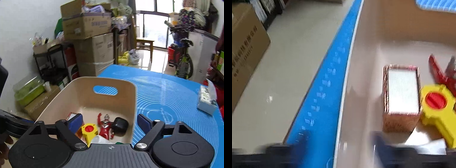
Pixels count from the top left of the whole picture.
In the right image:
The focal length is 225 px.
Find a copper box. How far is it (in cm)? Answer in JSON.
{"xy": [402, 93], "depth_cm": 21.6}
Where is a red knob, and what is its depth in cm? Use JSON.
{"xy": [435, 100], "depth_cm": 23.9}
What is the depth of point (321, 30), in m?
0.992
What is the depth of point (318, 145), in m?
0.260
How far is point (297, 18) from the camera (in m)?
1.057
